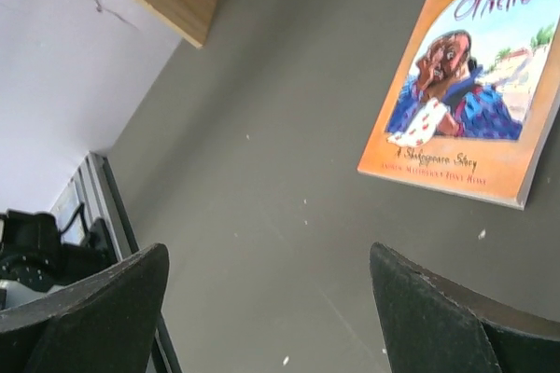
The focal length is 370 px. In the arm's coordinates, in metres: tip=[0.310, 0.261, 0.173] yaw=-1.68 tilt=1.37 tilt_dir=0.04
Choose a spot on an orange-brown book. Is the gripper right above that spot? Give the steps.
Orange-brown book: at (474, 98)
Spot straight below the gripper: (405, 305)
Offset right in the picture ≈ 0.080 m
Offset up in the picture ≈ 0.135 m
Picture right, in the arm's axes = (cos(yaw), sin(yaw)) = (cos(-1.68), sin(-1.68)) = (-0.109, -0.994)
Picture up, in the arm's axes = (-sin(yaw), cos(yaw)) = (0.994, -0.109)
Move = offset right × picture right + offset up × picture up = 0.080 × (-0.109, -0.994) + 0.135 × (0.994, -0.109) = (0.125, -0.094) m
New position = tip + move = (0.310, 0.261) + (0.125, -0.094) = (0.435, 0.167) m
Distance to move = √(0.125² + (-0.094)²) = 0.156 m
Lined up (within 0.02 m)? 0.156 ≥ 0.02, so no
